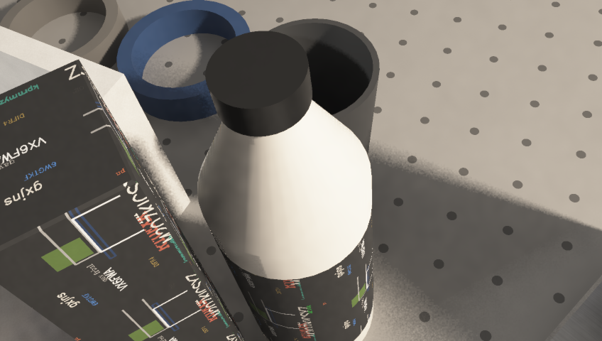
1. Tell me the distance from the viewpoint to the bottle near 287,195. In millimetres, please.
190
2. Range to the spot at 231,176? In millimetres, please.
192
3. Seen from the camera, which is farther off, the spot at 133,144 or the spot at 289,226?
spot at 133,144
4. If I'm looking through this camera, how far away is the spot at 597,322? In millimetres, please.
300
